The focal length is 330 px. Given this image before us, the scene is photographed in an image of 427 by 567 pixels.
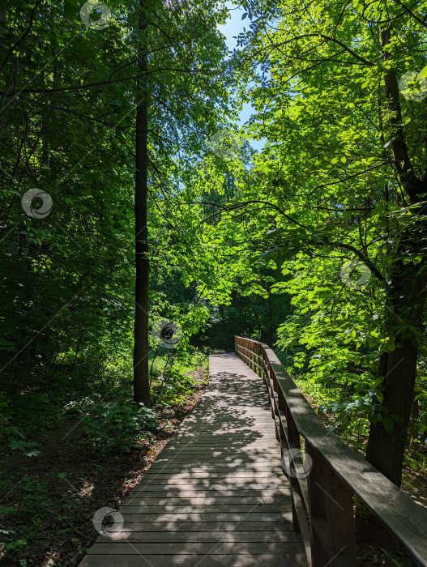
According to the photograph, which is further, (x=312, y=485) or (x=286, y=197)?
(x=286, y=197)

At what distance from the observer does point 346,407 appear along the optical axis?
2.99 metres

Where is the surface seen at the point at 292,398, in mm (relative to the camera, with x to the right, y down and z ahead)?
(699, 1017, 2895)

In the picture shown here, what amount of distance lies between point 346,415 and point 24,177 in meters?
4.68

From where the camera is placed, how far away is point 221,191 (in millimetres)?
7422

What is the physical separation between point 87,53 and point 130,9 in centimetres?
152

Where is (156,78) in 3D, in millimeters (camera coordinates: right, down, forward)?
(-664, -2405, 3850)

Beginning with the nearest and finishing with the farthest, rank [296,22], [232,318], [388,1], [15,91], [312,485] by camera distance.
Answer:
1. [312,485]
2. [15,91]
3. [388,1]
4. [296,22]
5. [232,318]

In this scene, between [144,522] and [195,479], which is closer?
[144,522]

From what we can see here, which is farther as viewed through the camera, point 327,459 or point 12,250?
point 12,250

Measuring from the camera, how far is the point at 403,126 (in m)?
3.08

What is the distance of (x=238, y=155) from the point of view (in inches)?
264

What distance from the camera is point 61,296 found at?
5449 mm

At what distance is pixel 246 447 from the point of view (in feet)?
15.7

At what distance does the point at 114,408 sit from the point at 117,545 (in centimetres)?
281

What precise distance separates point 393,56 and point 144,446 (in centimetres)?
563

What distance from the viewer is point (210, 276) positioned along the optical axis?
23.9 feet

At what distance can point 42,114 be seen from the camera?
362 centimetres

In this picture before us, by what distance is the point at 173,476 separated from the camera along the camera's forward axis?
3920mm

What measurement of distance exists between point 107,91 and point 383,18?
292cm

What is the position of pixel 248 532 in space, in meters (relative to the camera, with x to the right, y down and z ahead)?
(0.29, 2.10, 2.77)

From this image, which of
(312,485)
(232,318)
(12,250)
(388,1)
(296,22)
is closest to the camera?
(312,485)

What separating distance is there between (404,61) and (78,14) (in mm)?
3118
